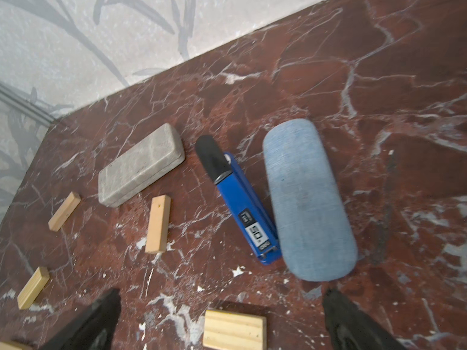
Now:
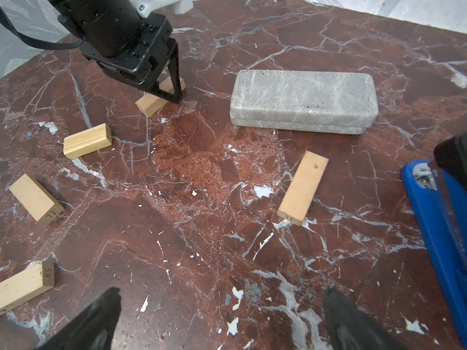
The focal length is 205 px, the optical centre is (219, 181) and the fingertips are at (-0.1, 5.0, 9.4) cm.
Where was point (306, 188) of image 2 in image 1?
[156, 225]
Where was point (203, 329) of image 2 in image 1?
out of view
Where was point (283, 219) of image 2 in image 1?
[156, 254]
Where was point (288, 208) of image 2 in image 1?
[149, 247]
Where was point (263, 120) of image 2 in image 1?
[125, 194]
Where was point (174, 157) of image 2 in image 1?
[87, 258]
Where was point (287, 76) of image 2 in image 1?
[124, 157]
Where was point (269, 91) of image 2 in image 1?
[116, 176]
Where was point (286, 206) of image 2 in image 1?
[148, 246]
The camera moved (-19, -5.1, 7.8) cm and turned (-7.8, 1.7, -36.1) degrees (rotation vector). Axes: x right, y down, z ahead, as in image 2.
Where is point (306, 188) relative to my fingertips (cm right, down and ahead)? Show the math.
Match in image 1: (156, 225)
Lens distortion: small
With the camera's turn undone = (156, 225) rotated by (7.8, -1.7, 36.1) degrees = (145, 151)
Disparity in x = 145 - 306 = -161 px
Pixels from centre = 145 - 219 = -74 px
Depth = (focal length × move right - pixels from centre × move ahead) / disparity = (205 × (-19) - (-74) × 7.8) / (-161) = (-3895 - (-577.2)) / (-161) = -3317.8 / (-161) = 20.6 cm
Right of the camera = (x - centre x) × depth / focal length = (306 - 219) × 20.6 / 205 = 8.7 cm
Down from the camera = (y - centre y) × depth / focal length = (188 - 181) × 20.6 / 205 = 0.7 cm
From the fingertips = (right, down, depth) - fingertips = (8.7, 0.7, 20.6) - (-0.1, 5.0, 9.4) = (8.8, -4.3, 11.2) cm
Between the fingers? no
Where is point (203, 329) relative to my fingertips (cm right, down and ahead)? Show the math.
Match in image 1: out of view, so can't triangulate
Depth by eye ≈ 17.7 cm
Right of the camera ≈ -1.4 cm
Down from the camera ≈ 12.1 cm
From the fingertips = (right, down, depth) - fingertips = (-1.4, 12.1, 17.7) - (-0.1, 5.0, 9.4) = (-1.3, 7.1, 8.3) cm
Between the fingers? no
